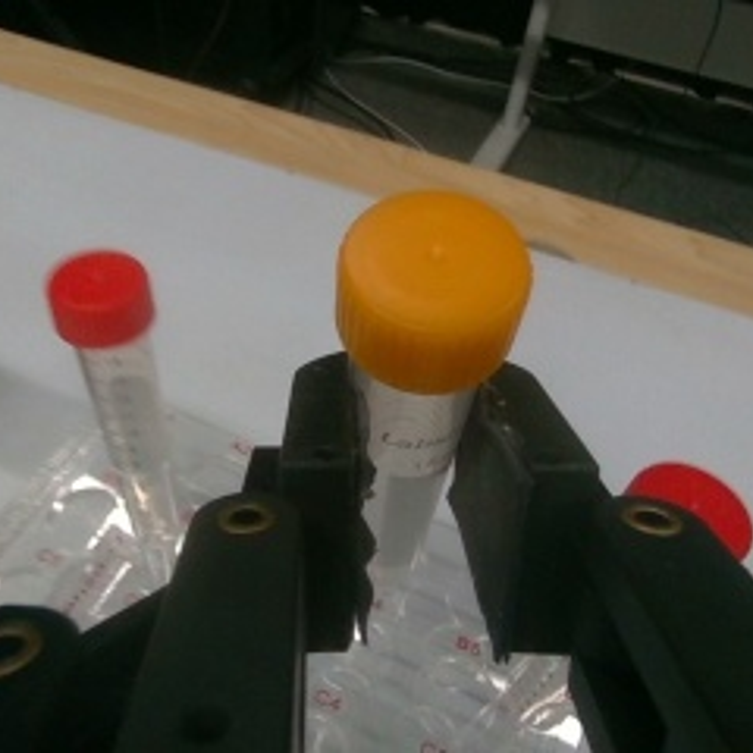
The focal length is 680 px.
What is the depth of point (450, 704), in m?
0.146
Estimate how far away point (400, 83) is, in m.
1.844
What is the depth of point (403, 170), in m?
0.447
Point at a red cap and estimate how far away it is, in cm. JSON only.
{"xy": [98, 293], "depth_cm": 13.8}
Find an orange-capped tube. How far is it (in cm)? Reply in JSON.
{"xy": [431, 258], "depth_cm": 6.0}
